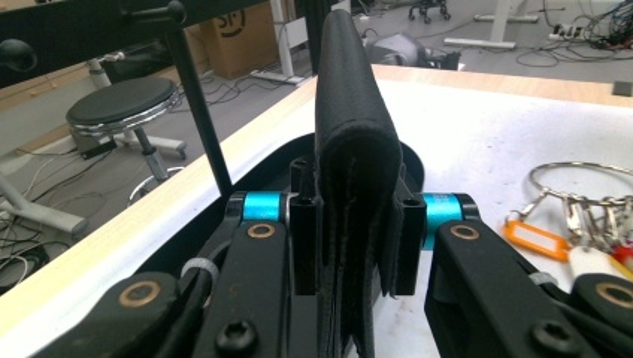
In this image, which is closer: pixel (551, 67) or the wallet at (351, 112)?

the wallet at (351, 112)

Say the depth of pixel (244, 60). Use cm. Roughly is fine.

~245 centimetres

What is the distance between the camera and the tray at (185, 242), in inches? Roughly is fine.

~10 inches

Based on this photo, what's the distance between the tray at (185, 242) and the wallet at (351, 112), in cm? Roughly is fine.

~22 centimetres

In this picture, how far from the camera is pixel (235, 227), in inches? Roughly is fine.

~3 inches

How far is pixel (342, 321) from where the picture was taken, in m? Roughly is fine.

~0.10 metres

